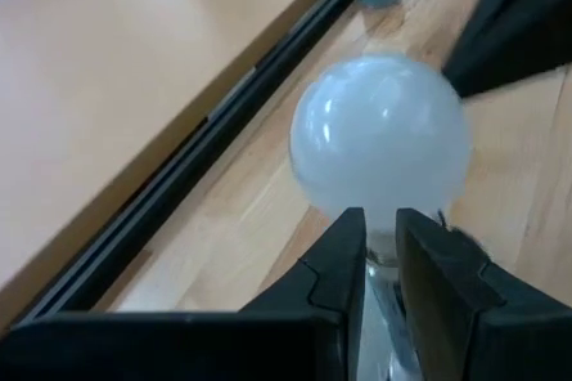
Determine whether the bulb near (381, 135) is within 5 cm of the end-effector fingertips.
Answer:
yes
